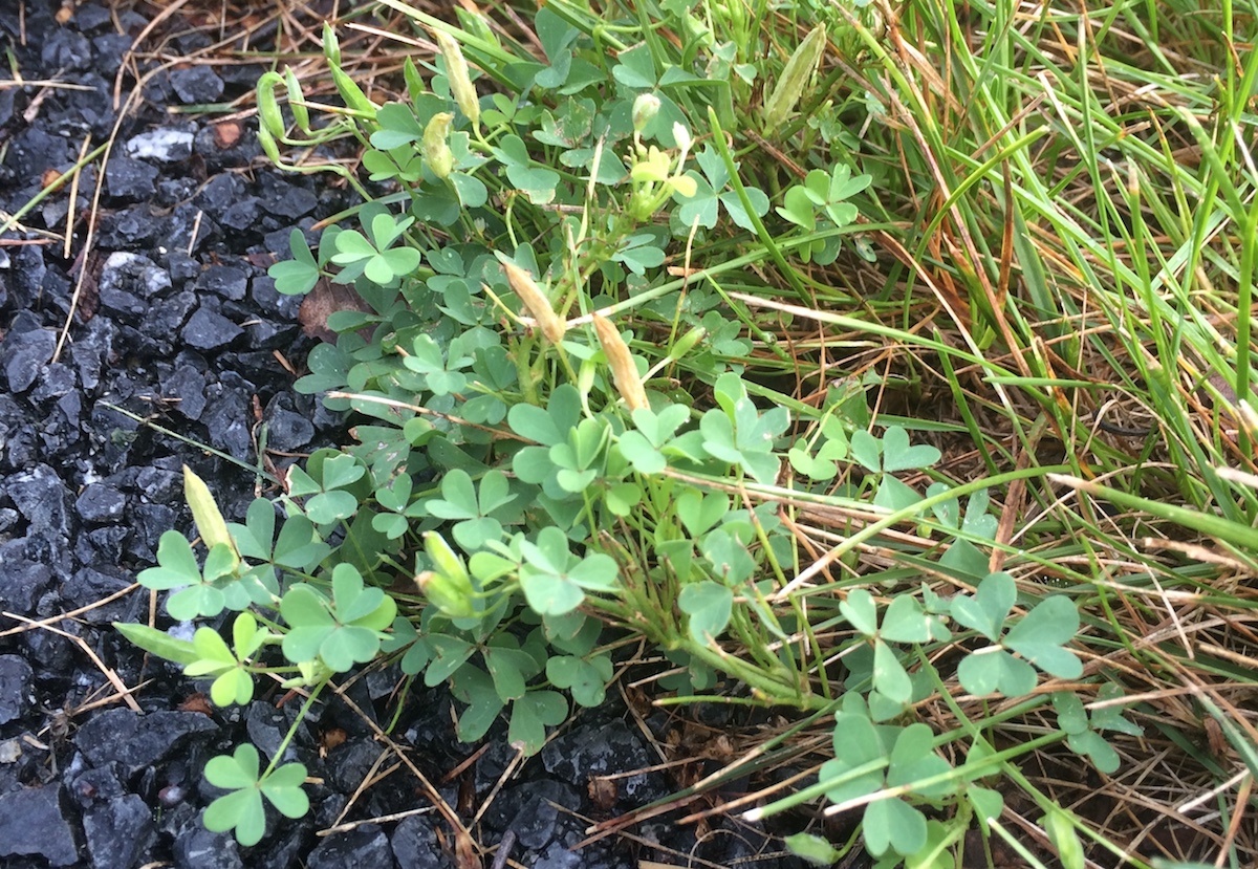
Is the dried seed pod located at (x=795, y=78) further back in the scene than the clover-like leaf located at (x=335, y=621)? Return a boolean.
True
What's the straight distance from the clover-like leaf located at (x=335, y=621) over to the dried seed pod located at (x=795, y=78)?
Estimated: 11.2 cm.
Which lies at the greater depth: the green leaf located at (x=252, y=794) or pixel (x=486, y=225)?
Pixel (x=486, y=225), it's more distant.
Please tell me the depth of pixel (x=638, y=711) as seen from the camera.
Roughly 20.5 cm.
